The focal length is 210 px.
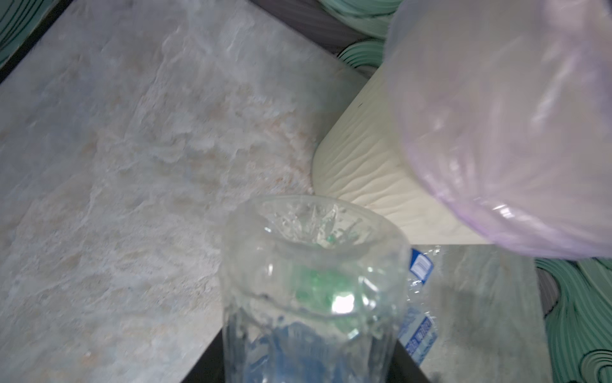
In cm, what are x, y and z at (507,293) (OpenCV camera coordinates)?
(50.1, 21.7, 51.9)

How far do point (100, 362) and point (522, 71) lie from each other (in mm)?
414

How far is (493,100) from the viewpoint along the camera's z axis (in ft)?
0.40

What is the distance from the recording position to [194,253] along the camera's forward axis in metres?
0.28

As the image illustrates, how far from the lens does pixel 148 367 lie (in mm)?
240

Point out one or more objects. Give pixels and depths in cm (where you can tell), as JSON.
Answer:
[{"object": "clear bottle", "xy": [311, 292]}, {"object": "bin", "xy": [380, 172], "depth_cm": 22.4}]

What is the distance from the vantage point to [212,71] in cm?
35.5

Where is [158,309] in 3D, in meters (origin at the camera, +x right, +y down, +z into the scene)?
(-0.171, 0.125, 0.256)

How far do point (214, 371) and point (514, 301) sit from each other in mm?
737

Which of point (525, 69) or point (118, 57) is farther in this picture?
point (118, 57)

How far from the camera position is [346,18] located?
0.44 meters

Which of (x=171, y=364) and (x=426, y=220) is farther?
(x=171, y=364)

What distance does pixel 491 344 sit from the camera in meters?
0.46

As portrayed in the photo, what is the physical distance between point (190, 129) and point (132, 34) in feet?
0.52

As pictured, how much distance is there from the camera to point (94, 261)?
24.4 centimetres

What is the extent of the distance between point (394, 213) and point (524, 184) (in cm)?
11.6

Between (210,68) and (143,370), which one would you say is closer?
(143,370)

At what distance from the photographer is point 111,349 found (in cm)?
23.2
